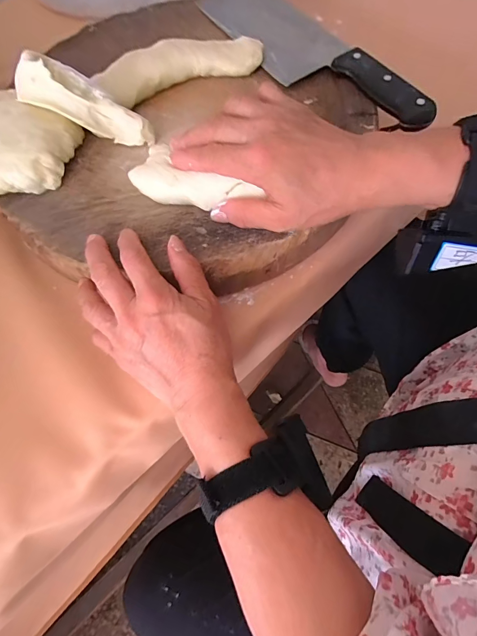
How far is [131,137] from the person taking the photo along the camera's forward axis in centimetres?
33.6

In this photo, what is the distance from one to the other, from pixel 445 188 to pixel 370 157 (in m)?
0.054

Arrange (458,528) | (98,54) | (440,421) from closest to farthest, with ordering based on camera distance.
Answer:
1. (458,528)
2. (440,421)
3. (98,54)

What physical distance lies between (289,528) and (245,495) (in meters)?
0.032

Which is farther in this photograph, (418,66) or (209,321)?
(418,66)

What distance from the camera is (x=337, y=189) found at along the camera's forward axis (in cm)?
24.6

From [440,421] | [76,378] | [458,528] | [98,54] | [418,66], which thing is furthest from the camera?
[418,66]

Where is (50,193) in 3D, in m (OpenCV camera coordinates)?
(-0.157, -0.102, 0.326)

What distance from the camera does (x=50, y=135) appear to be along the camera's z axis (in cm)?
31.7

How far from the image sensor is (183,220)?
29.9 centimetres

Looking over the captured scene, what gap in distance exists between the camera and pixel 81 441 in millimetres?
260

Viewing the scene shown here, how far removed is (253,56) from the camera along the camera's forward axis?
36.4 cm

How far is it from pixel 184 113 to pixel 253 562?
37.4 centimetres

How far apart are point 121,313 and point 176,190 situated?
10.8 cm

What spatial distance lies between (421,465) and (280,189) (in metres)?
0.218

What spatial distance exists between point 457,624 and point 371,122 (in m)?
0.365

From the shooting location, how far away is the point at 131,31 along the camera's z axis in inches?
16.56

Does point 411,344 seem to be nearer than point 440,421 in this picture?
No

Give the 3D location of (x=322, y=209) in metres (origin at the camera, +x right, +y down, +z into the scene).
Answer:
(0.060, -0.074, 0.254)

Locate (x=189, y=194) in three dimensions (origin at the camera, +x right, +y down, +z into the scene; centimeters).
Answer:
(-3.6, -9.3, 28.9)

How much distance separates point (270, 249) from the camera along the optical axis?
281 millimetres

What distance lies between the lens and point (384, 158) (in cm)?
23.9
